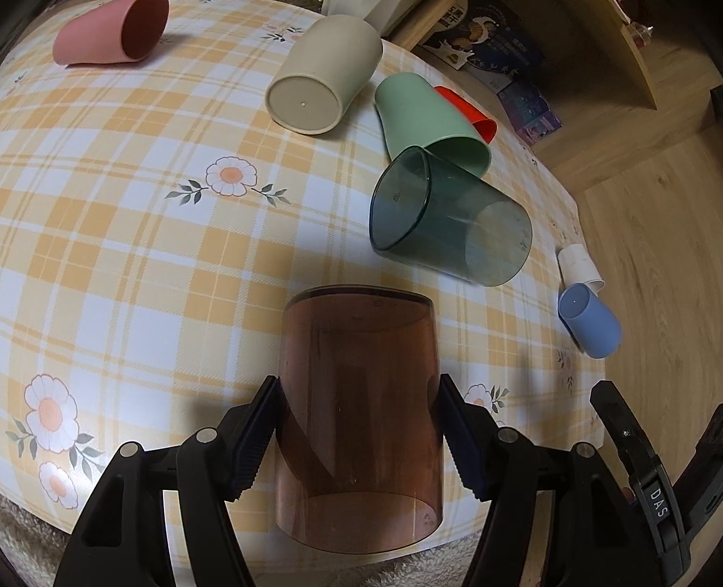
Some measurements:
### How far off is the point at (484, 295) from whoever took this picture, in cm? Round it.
23

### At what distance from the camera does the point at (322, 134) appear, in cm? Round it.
19

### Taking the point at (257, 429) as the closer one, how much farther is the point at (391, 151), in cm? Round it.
11

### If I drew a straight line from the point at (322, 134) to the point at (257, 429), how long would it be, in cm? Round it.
19

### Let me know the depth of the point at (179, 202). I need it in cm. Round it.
13

